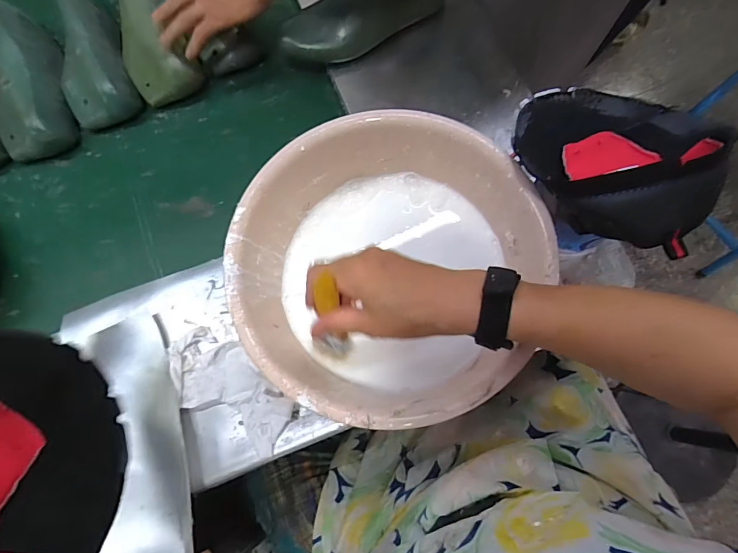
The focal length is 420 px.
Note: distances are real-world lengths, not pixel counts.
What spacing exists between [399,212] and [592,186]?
0.226 metres

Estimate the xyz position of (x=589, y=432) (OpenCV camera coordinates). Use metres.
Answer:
(0.256, 0.181, 0.470)

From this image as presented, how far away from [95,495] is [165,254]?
0.322 metres

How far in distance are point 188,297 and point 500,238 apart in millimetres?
383

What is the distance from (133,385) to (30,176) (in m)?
0.381

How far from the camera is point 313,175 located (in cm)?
47.6

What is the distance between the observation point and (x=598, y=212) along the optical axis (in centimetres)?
33.6

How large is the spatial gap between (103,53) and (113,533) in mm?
623

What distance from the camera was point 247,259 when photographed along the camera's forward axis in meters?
0.431

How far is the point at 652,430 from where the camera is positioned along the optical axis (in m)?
1.091

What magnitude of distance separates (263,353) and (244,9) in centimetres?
42.9

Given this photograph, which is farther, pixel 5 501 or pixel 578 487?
pixel 578 487

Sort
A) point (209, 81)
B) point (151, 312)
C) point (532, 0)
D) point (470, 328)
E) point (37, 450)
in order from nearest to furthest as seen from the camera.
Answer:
point (470, 328)
point (37, 450)
point (151, 312)
point (532, 0)
point (209, 81)

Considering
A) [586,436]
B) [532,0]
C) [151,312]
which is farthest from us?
[532,0]

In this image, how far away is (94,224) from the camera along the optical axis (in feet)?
2.040

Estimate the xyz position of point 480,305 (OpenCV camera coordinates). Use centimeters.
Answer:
(8.0, 2.1, 29.6)

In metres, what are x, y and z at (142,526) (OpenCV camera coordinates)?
(-0.236, 0.263, 0.470)

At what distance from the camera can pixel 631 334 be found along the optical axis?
27.3cm

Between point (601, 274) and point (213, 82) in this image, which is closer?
point (601, 274)

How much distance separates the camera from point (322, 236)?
1.685 feet

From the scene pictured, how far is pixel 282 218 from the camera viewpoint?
474 mm

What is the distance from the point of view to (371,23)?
1.924 ft

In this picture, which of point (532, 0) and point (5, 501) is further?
point (532, 0)
